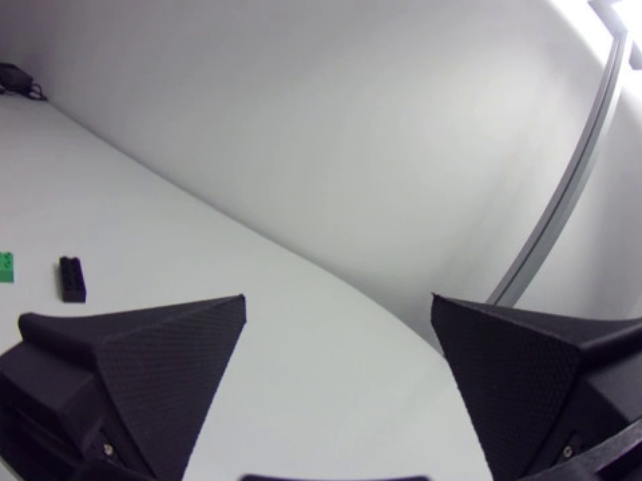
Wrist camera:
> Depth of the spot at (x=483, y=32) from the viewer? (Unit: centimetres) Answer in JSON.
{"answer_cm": 62.8}
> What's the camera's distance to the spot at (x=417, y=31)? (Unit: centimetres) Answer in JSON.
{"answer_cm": 63.8}
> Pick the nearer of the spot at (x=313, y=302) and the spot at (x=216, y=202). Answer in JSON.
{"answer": "spot at (x=313, y=302)"}
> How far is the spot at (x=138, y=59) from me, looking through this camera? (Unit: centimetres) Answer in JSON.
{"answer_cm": 64.4}
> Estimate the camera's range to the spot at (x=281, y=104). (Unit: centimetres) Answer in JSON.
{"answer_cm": 70.8}
